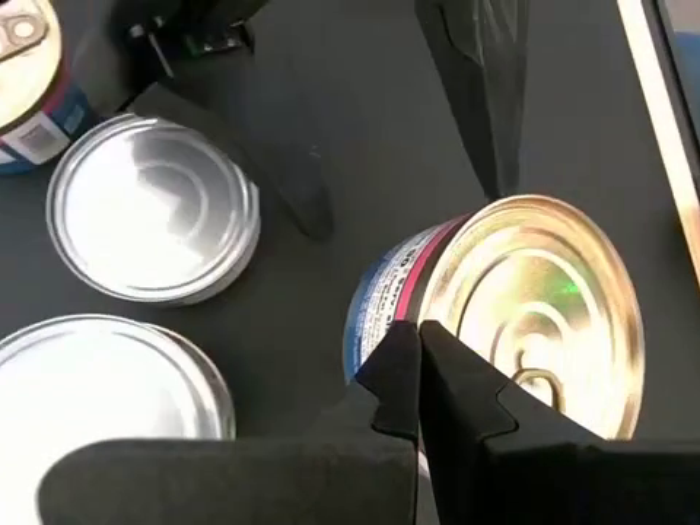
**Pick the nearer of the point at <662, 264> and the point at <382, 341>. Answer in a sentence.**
Between the point at <662, 264> and the point at <382, 341>, the one that comes first in depth is the point at <382, 341>.

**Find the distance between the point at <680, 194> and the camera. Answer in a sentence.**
The camera depth at the point at <680, 194> is 11.1 inches.

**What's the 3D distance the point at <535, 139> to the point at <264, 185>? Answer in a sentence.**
A straight line from the point at <535, 139> to the point at <264, 185> would be 7.2 inches long.

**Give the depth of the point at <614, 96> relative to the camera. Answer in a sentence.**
The distance from the camera to the point at <614, 96> is 11.4 inches.

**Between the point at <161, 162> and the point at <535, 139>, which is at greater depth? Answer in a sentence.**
Comparing how far the point at <161, 162> and the point at <535, 139> are from the camera, the farther is the point at <535, 139>.

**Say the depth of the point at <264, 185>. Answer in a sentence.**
In this image, the depth of the point at <264, 185> is roughly 6.6 inches.

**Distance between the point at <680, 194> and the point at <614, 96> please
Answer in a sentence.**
The segment joining the point at <680, 194> and the point at <614, 96> has a length of 2.9 inches.

